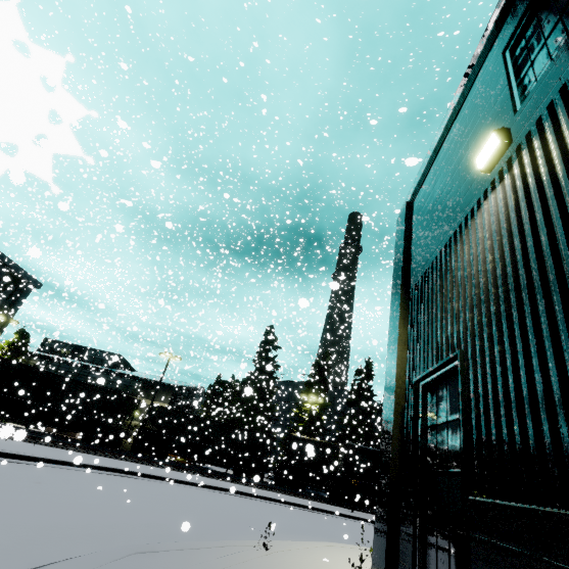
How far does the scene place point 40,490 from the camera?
8961 mm

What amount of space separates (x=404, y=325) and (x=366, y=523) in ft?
67.5

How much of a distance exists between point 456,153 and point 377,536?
638cm

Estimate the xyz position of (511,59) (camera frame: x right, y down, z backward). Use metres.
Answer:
(3.08, -3.04, -4.37)

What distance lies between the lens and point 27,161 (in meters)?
0.22

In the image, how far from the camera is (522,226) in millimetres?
3212

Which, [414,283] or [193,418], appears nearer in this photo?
[414,283]

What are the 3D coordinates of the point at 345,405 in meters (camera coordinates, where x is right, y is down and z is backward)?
(8.68, 16.93, -45.33)

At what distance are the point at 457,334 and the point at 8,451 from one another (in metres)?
16.5

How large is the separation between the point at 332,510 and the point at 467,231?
22664mm

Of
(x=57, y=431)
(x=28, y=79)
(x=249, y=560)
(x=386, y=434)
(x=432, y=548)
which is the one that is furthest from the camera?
(x=57, y=431)

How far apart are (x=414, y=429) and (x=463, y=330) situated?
1854mm

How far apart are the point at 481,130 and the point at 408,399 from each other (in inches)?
170

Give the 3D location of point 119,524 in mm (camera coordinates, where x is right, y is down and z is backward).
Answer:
(-3749, 5473, -7500)

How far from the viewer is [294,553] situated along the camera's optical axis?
24.2ft

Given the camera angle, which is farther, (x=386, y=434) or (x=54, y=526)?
(x=54, y=526)

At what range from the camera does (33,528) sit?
234 inches

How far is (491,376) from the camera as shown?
3.20 metres

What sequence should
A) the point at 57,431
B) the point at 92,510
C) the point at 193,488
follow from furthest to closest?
the point at 57,431
the point at 193,488
the point at 92,510

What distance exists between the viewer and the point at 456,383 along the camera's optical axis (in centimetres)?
420

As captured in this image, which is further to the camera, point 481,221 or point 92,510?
point 92,510

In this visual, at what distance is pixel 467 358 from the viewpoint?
3.76 meters

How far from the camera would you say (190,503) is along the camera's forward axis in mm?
12803
